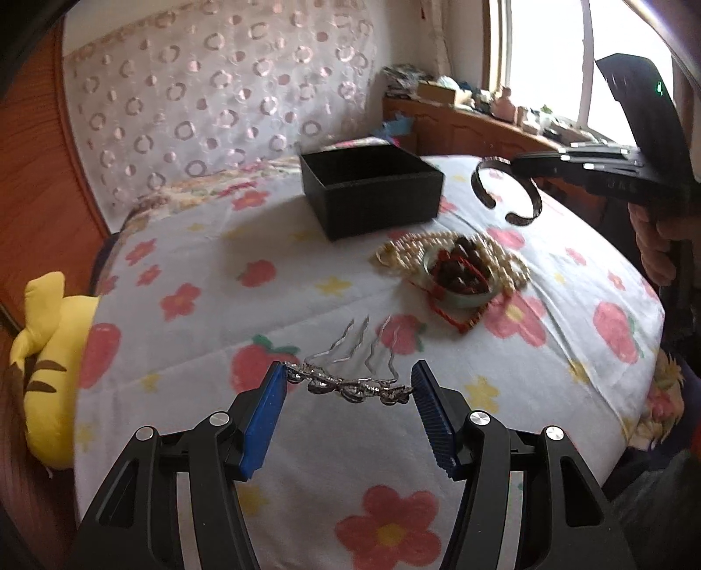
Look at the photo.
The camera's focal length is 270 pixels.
In the real scene, the spot at pixel (338, 245) and the cluttered wooden cabinet @ (482, 127) are separated by 1543 millimetres, point to point.
From the viewpoint of this photo, the spot at pixel (338, 245) is 254 millimetres away.
In this photo, of the spot at pixel (172, 278) and the patterned curtain @ (210, 97), the one closer to the camera is the spot at pixel (172, 278).
The silver jewelled hair comb @ (351, 386) has a depth from the camera of 114 millimetres.
